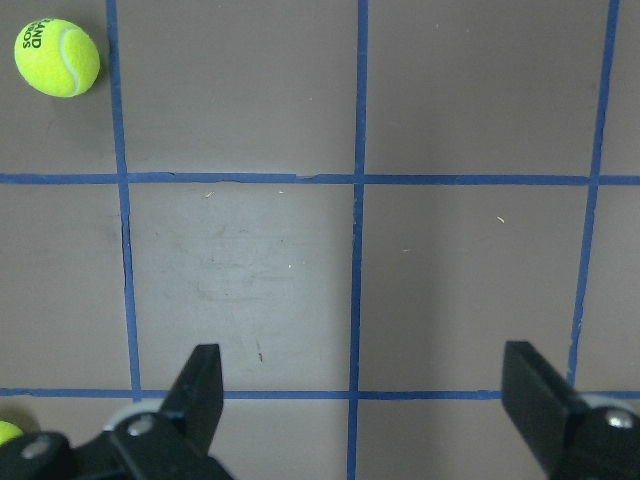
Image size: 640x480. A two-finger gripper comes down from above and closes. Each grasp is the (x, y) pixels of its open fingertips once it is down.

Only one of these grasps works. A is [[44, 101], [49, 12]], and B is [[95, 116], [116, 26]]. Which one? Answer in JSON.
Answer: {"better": "A", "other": "misses"}

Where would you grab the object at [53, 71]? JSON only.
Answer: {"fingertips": [[51, 106], [72, 11]]}

